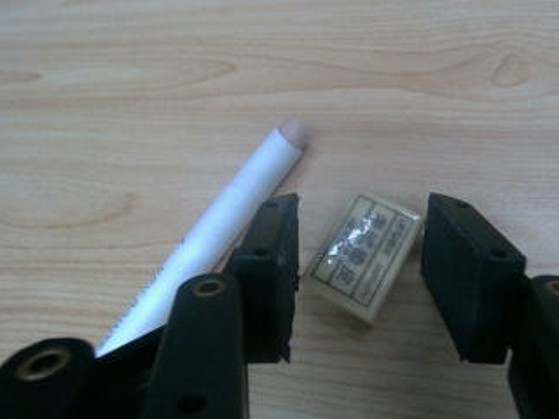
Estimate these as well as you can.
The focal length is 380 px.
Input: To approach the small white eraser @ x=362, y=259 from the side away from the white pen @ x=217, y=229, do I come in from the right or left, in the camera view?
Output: right
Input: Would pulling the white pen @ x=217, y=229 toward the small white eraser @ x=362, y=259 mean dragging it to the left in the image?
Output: no
